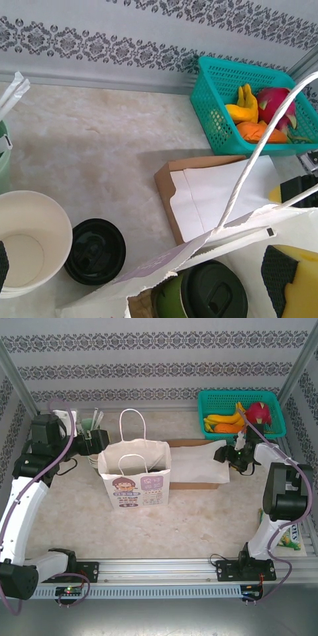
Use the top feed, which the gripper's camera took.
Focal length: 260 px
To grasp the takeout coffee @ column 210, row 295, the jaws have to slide right.
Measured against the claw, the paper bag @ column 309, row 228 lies right.
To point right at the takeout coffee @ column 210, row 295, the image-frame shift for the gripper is down.
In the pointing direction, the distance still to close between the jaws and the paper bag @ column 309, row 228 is 0.125 m.
